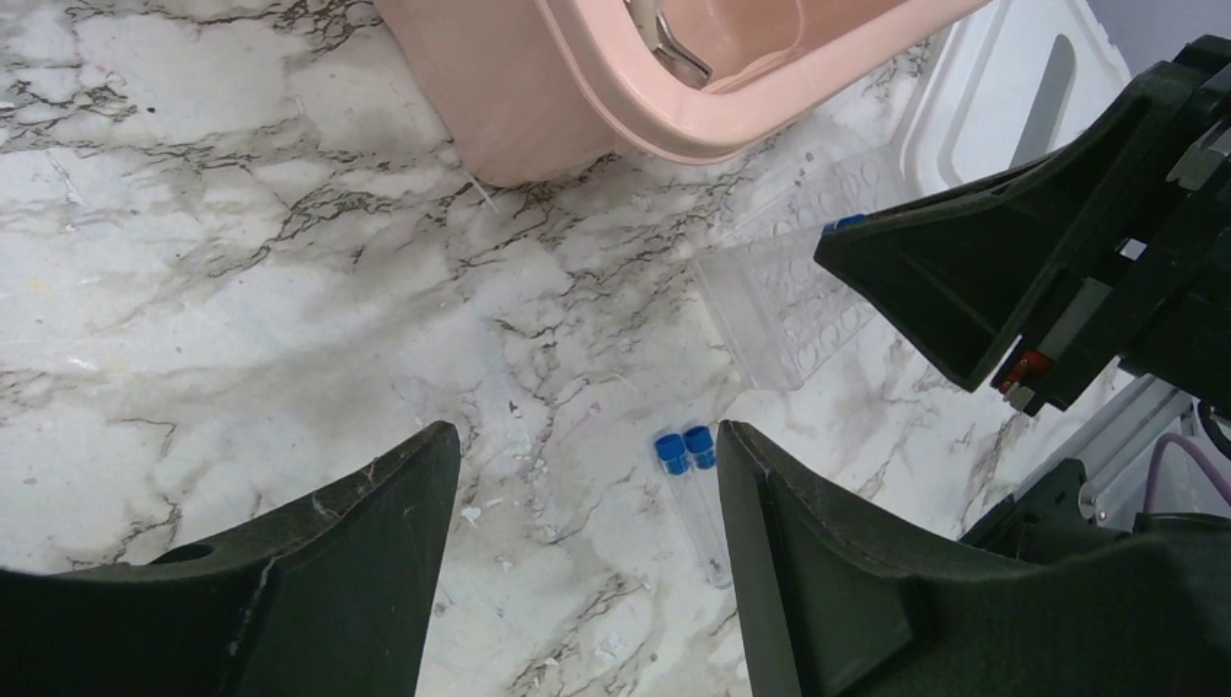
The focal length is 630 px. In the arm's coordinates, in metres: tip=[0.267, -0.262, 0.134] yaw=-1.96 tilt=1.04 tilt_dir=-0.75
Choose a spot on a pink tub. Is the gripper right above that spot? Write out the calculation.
Pink tub: pixel (545, 80)
Spot straight below the gripper: (447, 420)
Gap right in the image ≈ -0.009 m (as if seen from straight overhead; perspective puts the point's pixel right of the landing spot)
Gap up in the image ≈ 0.088 m
Image right, in the arm's axes = (cos(yaw), sin(yaw)) = (cos(-1.96), sin(-1.96)) = (-0.379, -0.925)
Image up, in the arm's axes = (-sin(yaw), cos(yaw)) = (0.925, -0.379)
Move = gap right × image right + gap up × image up = -0.009 × (-0.379, -0.925) + 0.088 × (0.925, -0.379) = (0.085, -0.025) m
Goal = tip + move = (0.267, -0.262) + (0.085, -0.025) = (0.352, -0.287) m
Distance to move = √(0.085² + (-0.025)²) = 0.089 m
Lined up (within 0.02 m)? 0.089 ≥ 0.02, so no
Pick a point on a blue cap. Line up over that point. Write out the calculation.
Blue cap: pixel (668, 446)
Spot straight below the gripper: (447, 420)
Gap right in the image ≈ 0.101 m
Gap up in the image ≈ -0.014 m
Image right, in the arm's axes = (cos(yaw), sin(yaw)) = (cos(-1.96), sin(-1.96)) = (-0.379, -0.925)
Image up, in the arm's axes = (-sin(yaw), cos(yaw)) = (0.925, -0.379)
Move = gap right × image right + gap up × image up = 0.101 × (-0.379, -0.925) + (-0.014) × (0.925, -0.379) = (-0.051, -0.088) m
Goal = tip + move = (0.267, -0.262) + (-0.051, -0.088) = (0.216, -0.350) m
Distance to move = √((-0.051)² + (-0.088)²) = 0.102 m
Lined up before the move (within 0.02 m)? 0.102 ≥ 0.02, so no
